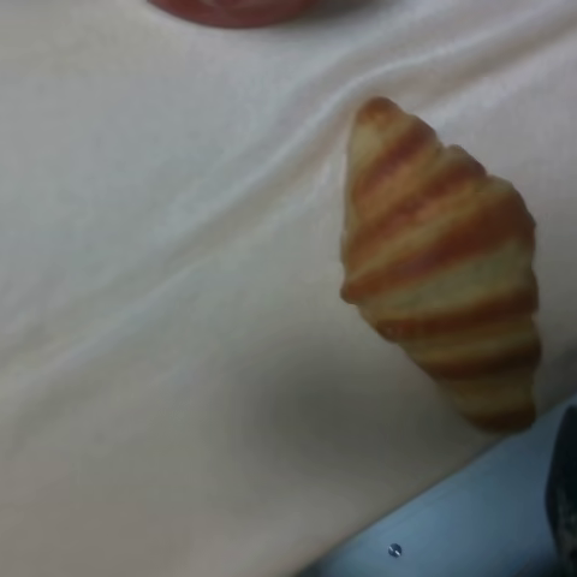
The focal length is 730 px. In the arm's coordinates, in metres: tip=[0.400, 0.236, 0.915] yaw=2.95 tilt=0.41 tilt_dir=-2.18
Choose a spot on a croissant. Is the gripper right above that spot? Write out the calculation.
Croissant: pixel (438, 235)
Where the gripper would land: (158, 345)
Offset right in the image ~ 0.107 m
Offset up in the image ~ 0.046 m
Image right, in the arm's axes = (cos(yaw), sin(yaw)) = (cos(2.95), sin(2.95)) = (-0.982, 0.190)
Image up, in the arm's axes = (-sin(yaw), cos(yaw)) = (-0.190, -0.982)
Move = offset right * image right + offset up * image up = 0.107 * (-0.982, 0.190) + 0.046 * (-0.190, -0.982) = (-0.114, -0.025) m
New position = tip + move = (0.400, 0.236) + (-0.114, -0.025) = (0.286, 0.211) m
Length of the move = sqrt((-0.114)**2 + (-0.025)**2) = 0.117 m
Lined up (within 0.02 m)? 0.117 >= 0.02, so no
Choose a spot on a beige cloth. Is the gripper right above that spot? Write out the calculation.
Beige cloth: pixel (91, 186)
Where the gripper would land: (158, 345)
Offset right in the image ~ -0.028 m
Offset up in the image ~ 0.070 m
Image right, in the arm's axes = (cos(yaw), sin(yaw)) = (cos(2.95), sin(2.95)) = (-0.982, 0.190)
Image up, in the arm's axes = (-sin(yaw), cos(yaw)) = (-0.190, -0.982)
Move = offset right * image right + offset up * image up = -0.028 * (-0.982, 0.190) + 0.070 * (-0.190, -0.982) = (0.014, -0.074) m
New position = tip + move = (0.400, 0.236) + (0.014, -0.074) = (0.414, 0.162) m
Length of the move = sqrt(0.014**2 + (-0.074)**2) = 0.075 m
Lined up (within 0.02 m)? 0.075 >= 0.02, so no
